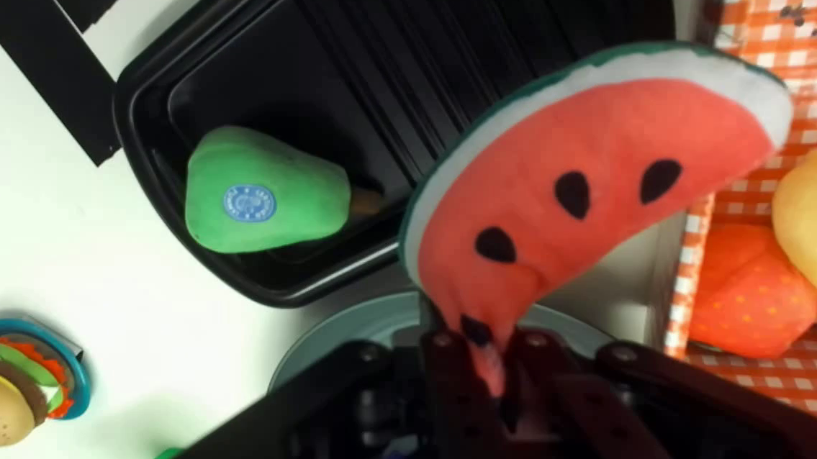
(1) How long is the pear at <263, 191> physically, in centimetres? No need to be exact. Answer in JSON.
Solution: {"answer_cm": 9}
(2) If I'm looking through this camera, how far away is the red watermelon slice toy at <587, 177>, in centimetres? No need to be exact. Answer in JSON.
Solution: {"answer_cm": 12}
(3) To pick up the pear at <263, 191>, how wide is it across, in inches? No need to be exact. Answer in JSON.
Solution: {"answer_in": 2}
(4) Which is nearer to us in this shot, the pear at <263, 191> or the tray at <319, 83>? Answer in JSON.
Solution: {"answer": "pear"}
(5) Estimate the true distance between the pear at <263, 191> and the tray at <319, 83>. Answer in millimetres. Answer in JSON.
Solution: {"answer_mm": 74}
